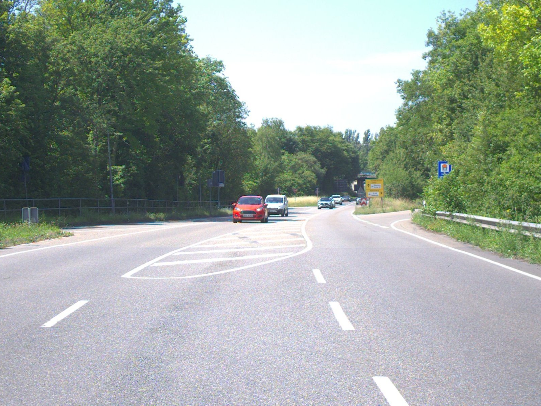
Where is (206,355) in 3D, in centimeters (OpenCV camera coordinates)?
(-57, 135, 1031)

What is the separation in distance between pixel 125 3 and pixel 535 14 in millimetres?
37014

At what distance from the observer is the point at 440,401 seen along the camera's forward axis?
8.15 meters

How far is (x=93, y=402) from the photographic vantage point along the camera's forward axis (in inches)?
314

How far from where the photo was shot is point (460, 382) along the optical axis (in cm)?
888

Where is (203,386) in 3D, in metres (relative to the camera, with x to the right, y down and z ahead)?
(-0.51, 1.38, 8.73)

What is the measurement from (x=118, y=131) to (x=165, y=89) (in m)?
12.2

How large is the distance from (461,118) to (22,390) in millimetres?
47716

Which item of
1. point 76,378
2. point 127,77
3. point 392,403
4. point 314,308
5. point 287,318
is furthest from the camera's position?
point 127,77

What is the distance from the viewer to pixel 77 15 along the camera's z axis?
6993 cm

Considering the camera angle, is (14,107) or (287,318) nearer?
(287,318)

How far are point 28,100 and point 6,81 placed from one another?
7.05 feet

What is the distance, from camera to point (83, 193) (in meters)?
63.9

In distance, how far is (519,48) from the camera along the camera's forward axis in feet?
124

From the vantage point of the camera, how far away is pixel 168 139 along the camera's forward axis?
76763 millimetres

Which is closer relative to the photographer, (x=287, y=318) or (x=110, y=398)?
(x=110, y=398)

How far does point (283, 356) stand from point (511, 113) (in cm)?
3293

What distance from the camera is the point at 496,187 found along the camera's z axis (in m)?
39.4

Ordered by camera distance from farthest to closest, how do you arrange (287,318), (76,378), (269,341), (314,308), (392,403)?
(314,308), (287,318), (269,341), (76,378), (392,403)

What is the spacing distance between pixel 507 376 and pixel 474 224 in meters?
25.7

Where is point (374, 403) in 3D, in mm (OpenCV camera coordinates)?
(719, 1367, 7990)

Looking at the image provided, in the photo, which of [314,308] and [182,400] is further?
[314,308]

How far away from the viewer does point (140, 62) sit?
66.8m
